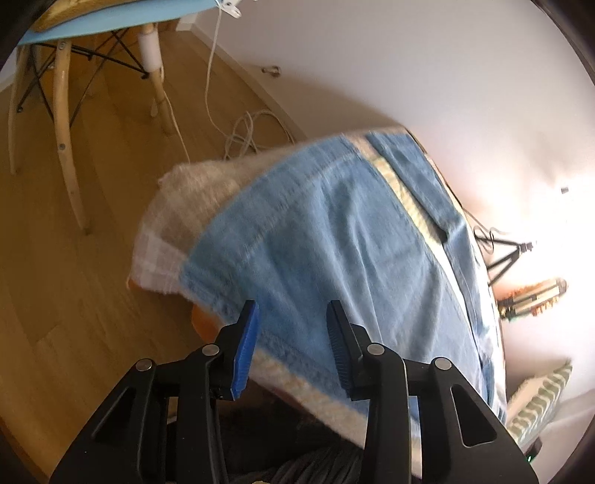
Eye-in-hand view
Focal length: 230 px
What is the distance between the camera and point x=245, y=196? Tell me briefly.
Roughly 13.8 cm.
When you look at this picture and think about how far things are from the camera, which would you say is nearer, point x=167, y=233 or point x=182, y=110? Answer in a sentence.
Point x=167, y=233 is closer.
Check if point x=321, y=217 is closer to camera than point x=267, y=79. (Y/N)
Y
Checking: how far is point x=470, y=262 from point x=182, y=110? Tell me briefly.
approx 80.8 cm
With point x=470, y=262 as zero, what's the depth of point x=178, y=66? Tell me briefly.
29.3 cm behind.
